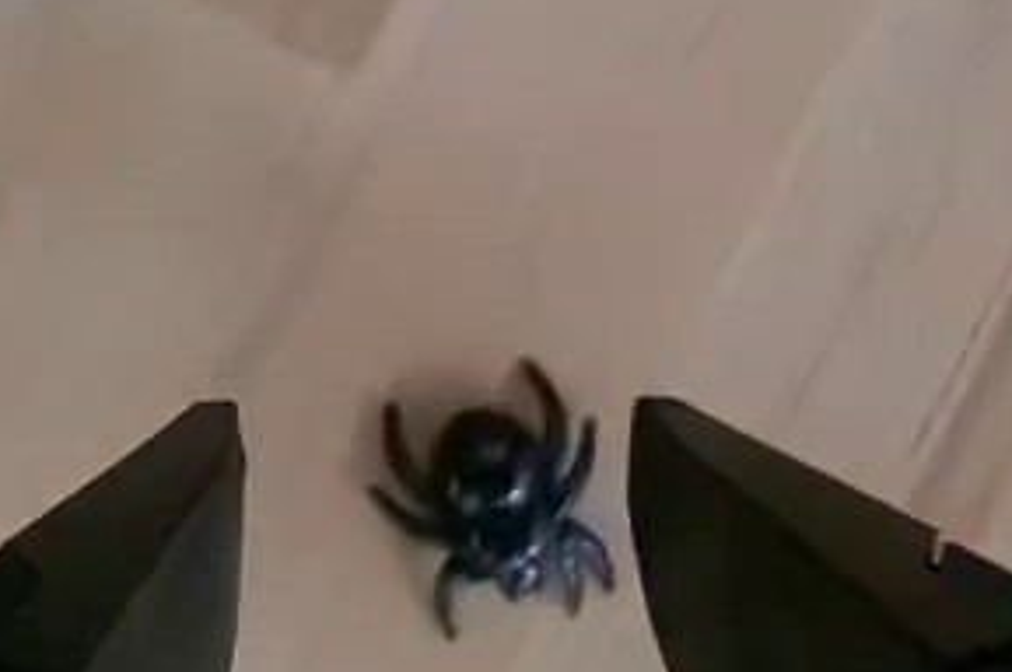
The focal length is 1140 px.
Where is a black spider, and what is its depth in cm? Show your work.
Location: (488, 484)
Opposite edges: (407, 532), (590, 473)
Span in the image = √((590 - 407)² + (532 - 473)²) = 192 px
True span ≈ 2.3 cm
Distance from the camera = focal length × true span / span in the image = 1140 × 2.3 / 192 = 13.7 cm
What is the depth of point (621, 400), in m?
0.14
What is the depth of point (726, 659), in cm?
8.3
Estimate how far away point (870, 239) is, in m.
0.14
